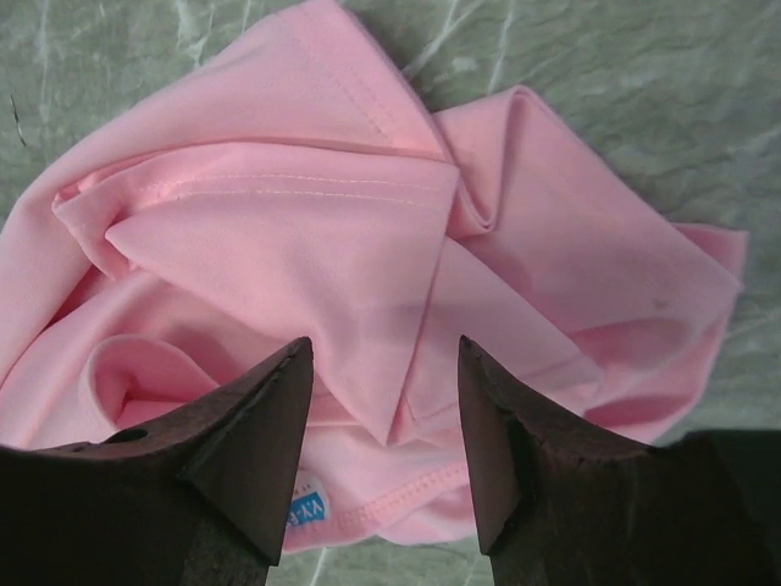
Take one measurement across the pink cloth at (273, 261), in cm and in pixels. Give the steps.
Physical span ≈ 25.5 cm
Edge pixels: (43, 174), (680, 416)
Span in the image = √((680 − 43)² + (416 − 174)²) = 681 px
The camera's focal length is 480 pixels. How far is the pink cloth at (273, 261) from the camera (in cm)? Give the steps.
Distance from the camera = focal length × physical span ÷ span in the image = 480 × 25.5 ÷ 681 = 18.0 cm
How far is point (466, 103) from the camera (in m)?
0.177
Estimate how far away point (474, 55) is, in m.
0.171
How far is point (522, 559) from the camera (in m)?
0.074
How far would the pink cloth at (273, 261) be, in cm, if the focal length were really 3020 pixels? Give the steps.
Distance from the camera = focal length × physical span ÷ span in the image = 3020 × 25.5 ÷ 681 = 113.1 cm
